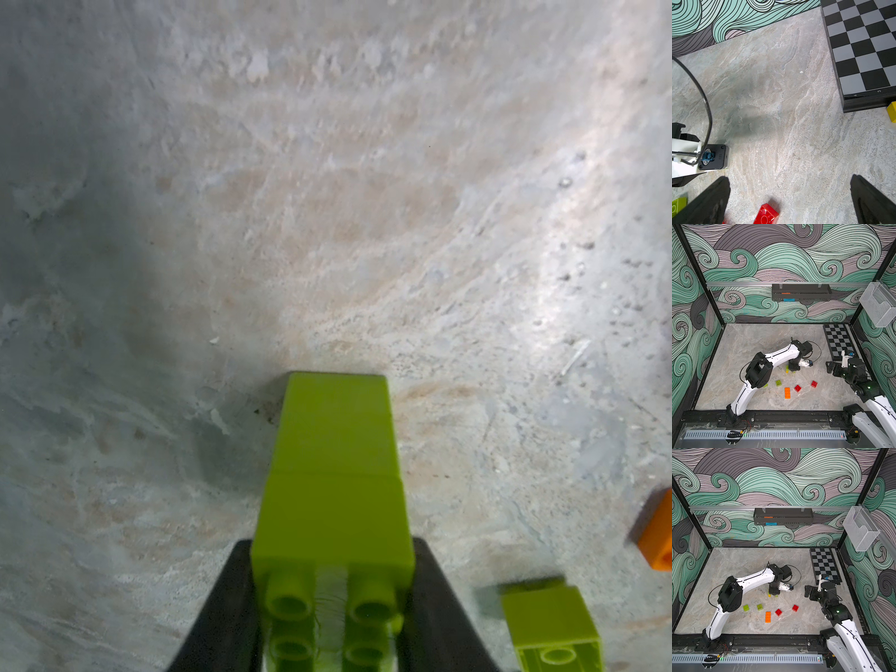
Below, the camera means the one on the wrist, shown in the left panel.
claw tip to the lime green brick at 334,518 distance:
25 mm
